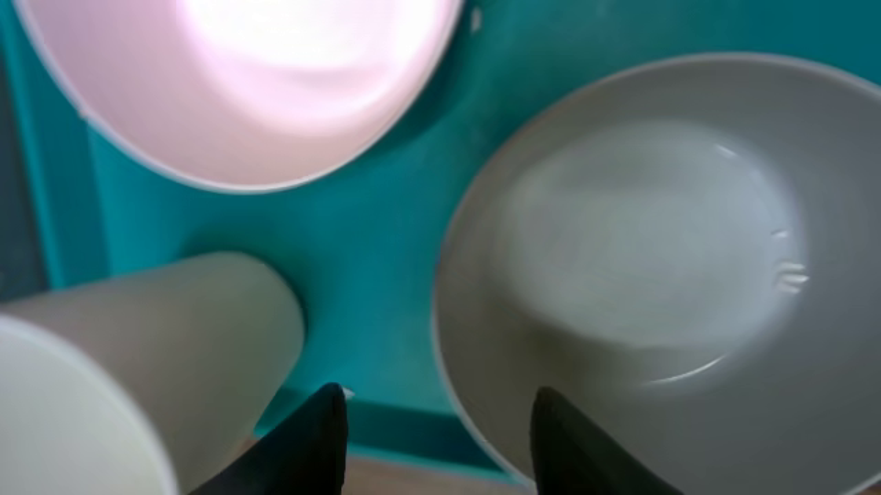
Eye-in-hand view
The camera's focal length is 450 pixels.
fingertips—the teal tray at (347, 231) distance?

My estimate: 3.4 in.

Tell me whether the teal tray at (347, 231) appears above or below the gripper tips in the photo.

In the photo, the teal tray at (347, 231) is above the gripper tips.

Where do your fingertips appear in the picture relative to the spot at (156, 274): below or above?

In the picture, the fingertips are below the spot at (156, 274).

